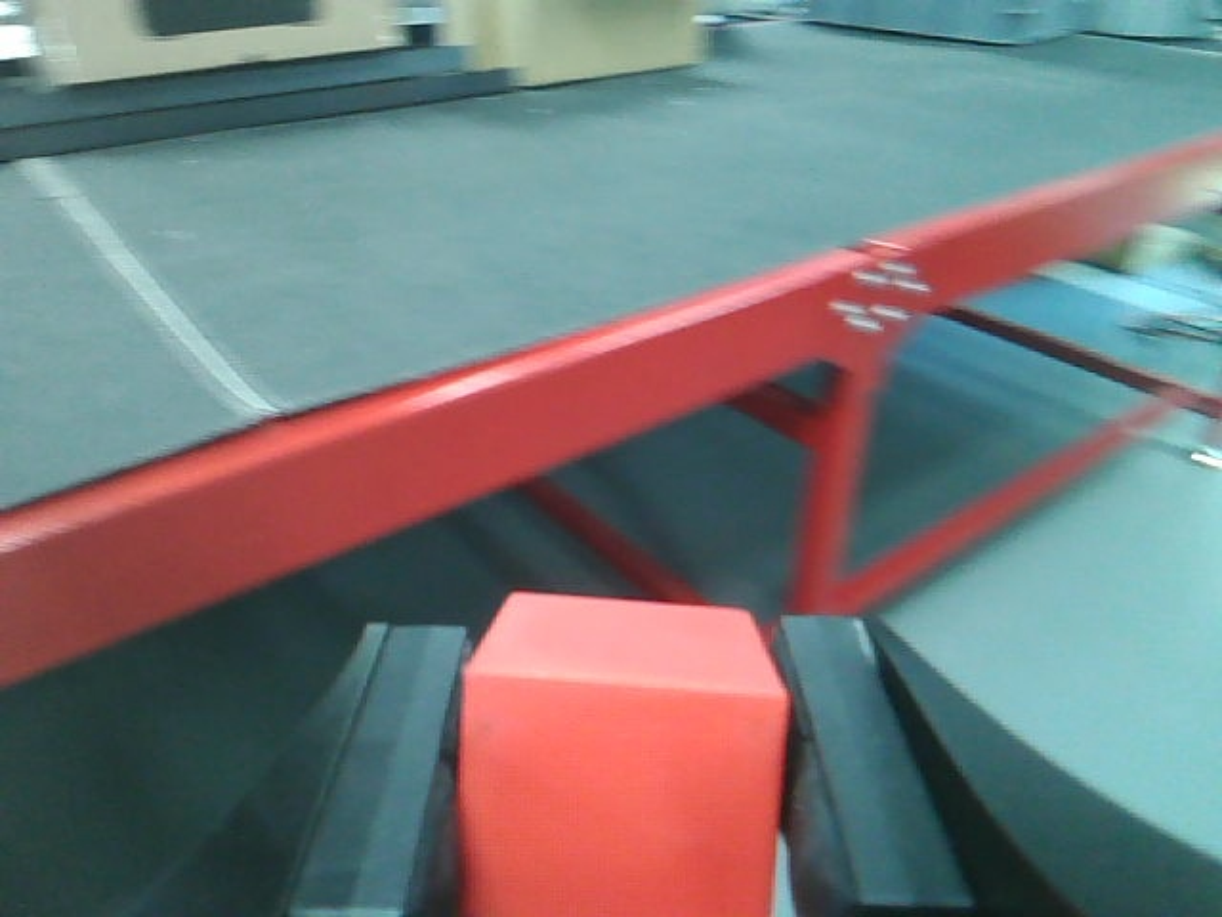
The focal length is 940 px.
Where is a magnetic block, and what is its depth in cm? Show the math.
Pixel: (621, 784)
Endpoints: (459, 753), (784, 765)
Size in the image = sqrt((784 - 459)^2 + (765 - 753)^2) = 325 px
Real size: about 3.4 cm
Depth = focal length * real size / size in the image = 940 * 3.4 / 325 = 9.8 cm
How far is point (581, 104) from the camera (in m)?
1.566
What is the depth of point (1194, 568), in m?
1.452
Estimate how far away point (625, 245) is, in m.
0.973
